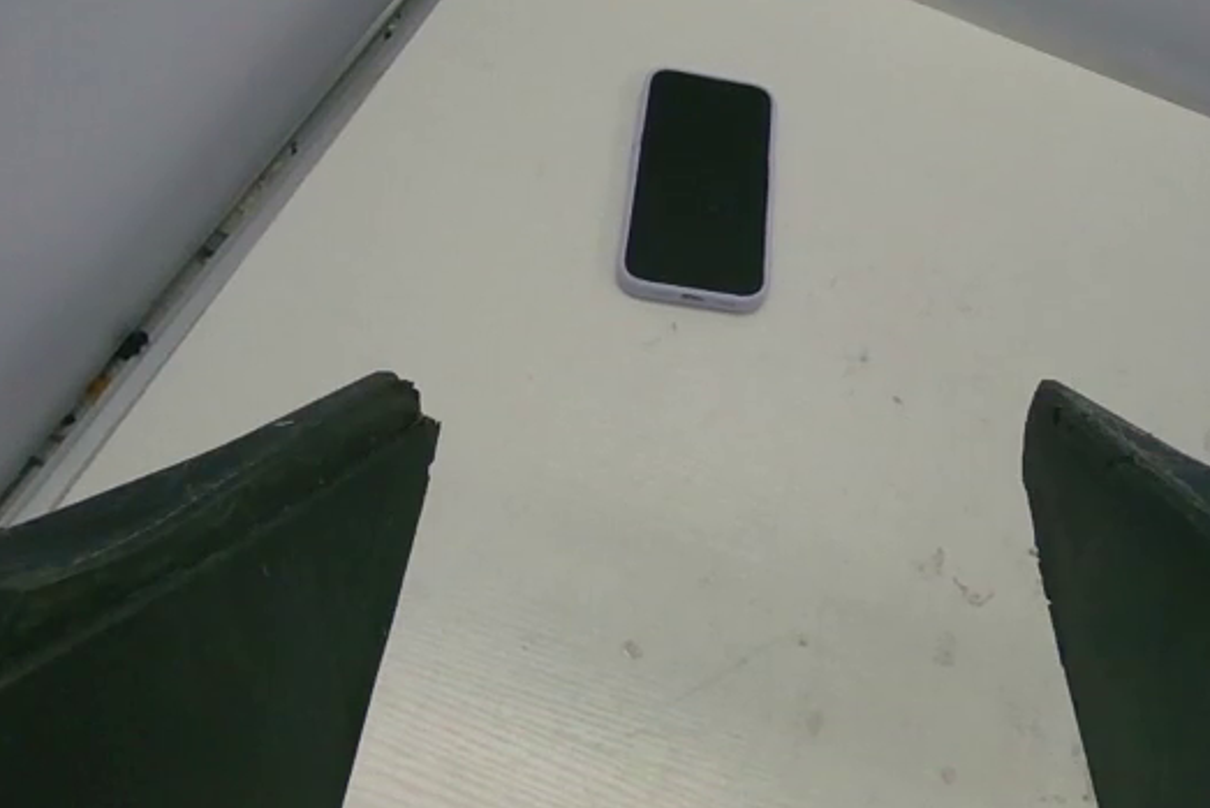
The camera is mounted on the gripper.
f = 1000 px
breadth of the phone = 7.3 centimeters
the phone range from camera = 52.4 centimeters
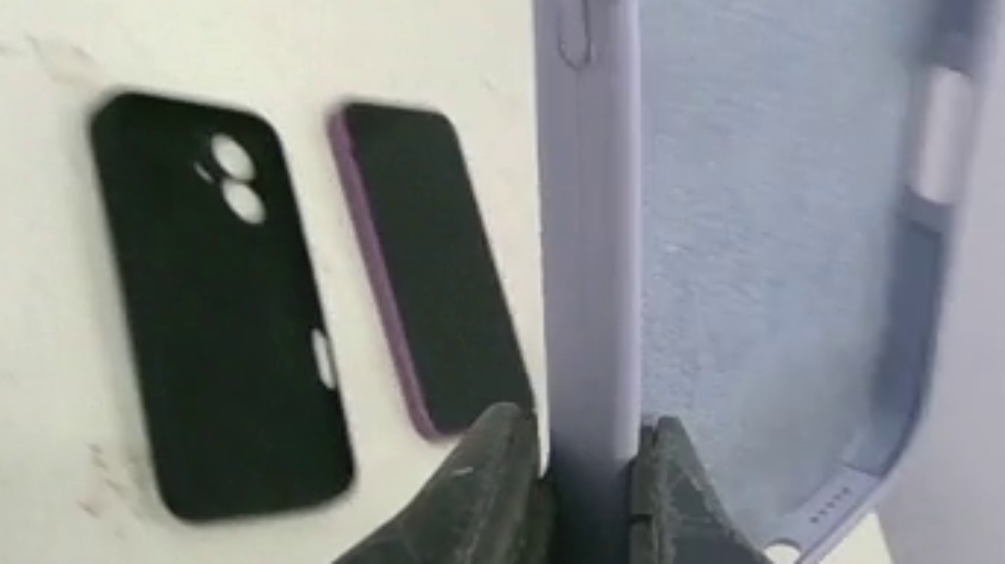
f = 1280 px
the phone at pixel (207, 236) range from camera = 44.6 centimeters
